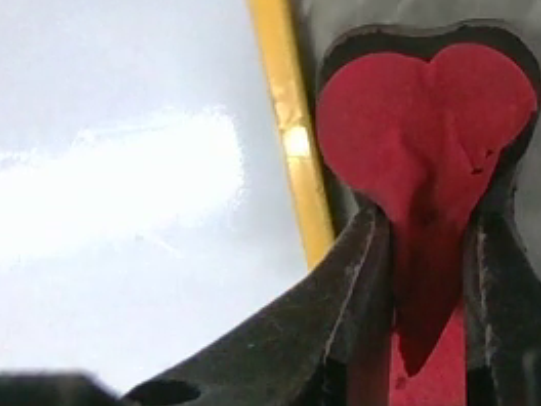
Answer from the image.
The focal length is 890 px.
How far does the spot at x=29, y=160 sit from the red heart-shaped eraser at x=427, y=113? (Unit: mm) 71
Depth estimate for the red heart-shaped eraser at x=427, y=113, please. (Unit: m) 0.125
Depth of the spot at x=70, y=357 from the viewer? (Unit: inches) 7.1
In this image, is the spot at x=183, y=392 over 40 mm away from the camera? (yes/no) Yes.
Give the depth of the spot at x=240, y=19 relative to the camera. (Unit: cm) 14.7
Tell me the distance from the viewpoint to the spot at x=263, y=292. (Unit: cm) 17.0
